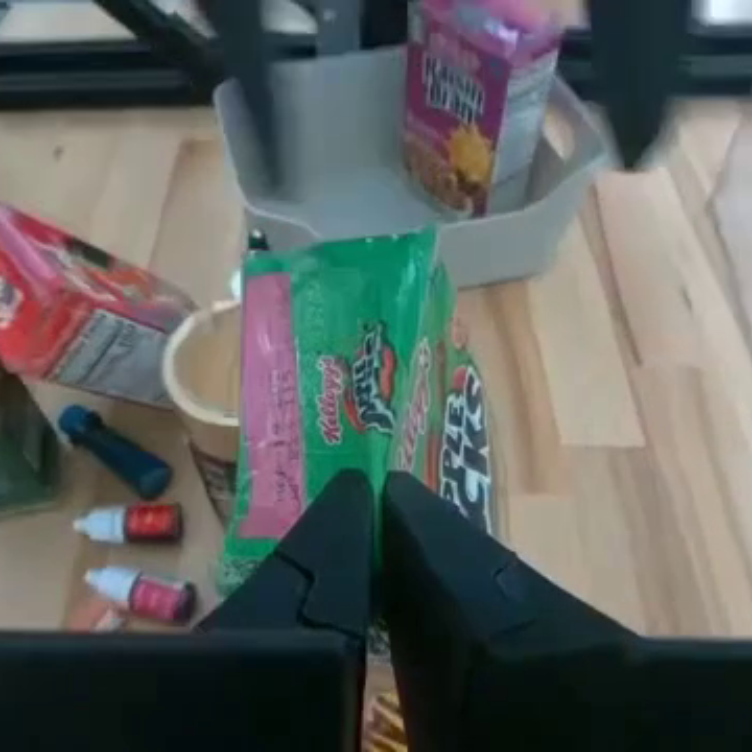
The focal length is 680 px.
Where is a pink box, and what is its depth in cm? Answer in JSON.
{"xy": [483, 42], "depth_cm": 34.1}
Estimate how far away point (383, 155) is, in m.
0.460
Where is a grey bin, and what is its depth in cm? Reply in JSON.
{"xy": [349, 197], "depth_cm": 45.4}
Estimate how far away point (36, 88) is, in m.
0.525
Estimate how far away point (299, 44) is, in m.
0.538
